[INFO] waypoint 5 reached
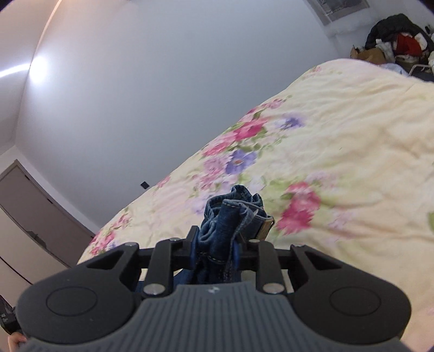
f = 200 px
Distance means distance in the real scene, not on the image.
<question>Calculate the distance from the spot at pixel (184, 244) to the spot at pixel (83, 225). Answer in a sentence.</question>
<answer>The 3D distance between the spot at pixel (184, 244) and the spot at pixel (83, 225) comes to 322 centimeters.</answer>
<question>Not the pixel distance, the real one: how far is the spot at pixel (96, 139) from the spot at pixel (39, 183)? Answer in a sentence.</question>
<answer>The spot at pixel (39, 183) lies at a distance from the spot at pixel (96, 139) of about 138 centimeters.</answer>
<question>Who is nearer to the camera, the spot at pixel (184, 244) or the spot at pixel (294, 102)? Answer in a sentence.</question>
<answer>Comparing how far the spot at pixel (184, 244) and the spot at pixel (294, 102) are from the camera, the nearer is the spot at pixel (184, 244).</answer>
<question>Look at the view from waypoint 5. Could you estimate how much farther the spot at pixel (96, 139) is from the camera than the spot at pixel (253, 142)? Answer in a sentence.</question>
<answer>With the spot at pixel (253, 142) set to zero depth, the spot at pixel (96, 139) sits at 136 centimeters.</answer>
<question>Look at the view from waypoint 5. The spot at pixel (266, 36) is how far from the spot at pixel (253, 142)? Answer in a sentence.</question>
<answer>The estimated distance from the spot at pixel (266, 36) to the spot at pixel (253, 142) is 144 centimeters.</answer>
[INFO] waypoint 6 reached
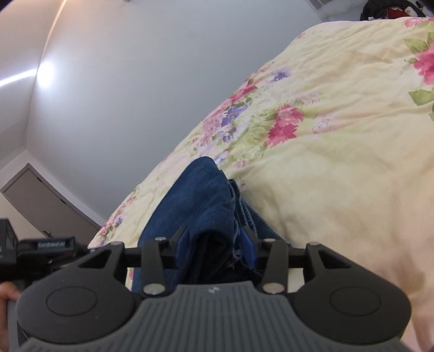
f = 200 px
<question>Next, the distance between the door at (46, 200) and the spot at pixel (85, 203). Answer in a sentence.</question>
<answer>A string stretched from the door at (46, 200) to the spot at pixel (85, 203) would measure 67 centimeters.</answer>
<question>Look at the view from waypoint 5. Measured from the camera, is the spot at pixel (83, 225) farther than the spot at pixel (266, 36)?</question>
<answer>Yep.</answer>
